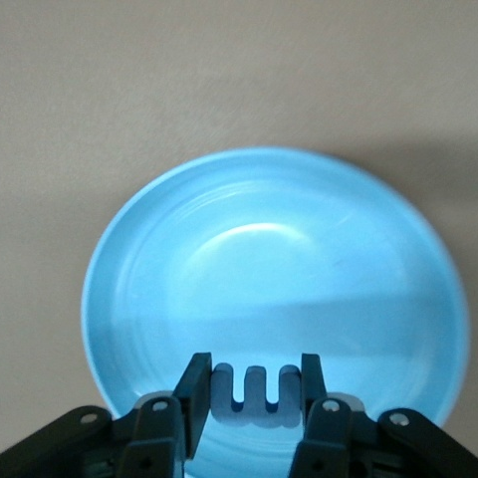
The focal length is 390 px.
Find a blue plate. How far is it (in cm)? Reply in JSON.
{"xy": [259, 256], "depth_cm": 20.8}
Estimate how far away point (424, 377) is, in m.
0.202
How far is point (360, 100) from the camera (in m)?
0.190
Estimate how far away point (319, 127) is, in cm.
19.5
